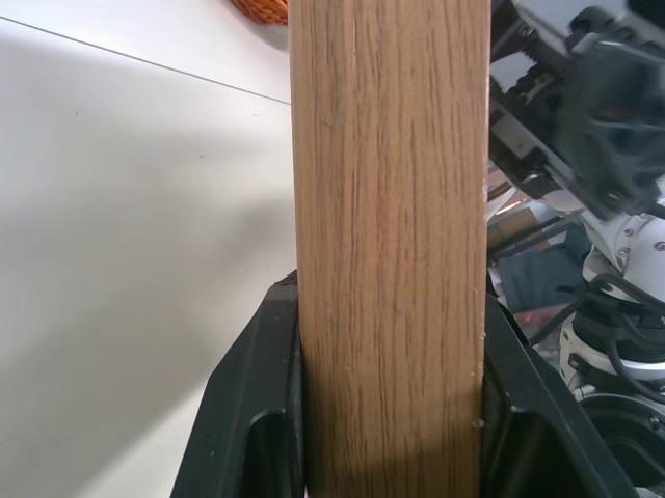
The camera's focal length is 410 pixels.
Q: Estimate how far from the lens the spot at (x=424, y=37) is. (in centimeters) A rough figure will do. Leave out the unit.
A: 6
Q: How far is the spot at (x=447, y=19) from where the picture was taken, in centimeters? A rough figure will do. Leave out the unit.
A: 6
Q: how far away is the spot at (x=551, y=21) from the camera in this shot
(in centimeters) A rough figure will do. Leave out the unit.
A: 13
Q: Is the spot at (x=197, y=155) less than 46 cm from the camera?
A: Yes
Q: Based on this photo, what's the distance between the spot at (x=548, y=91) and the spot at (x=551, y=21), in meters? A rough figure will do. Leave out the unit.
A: 0.02
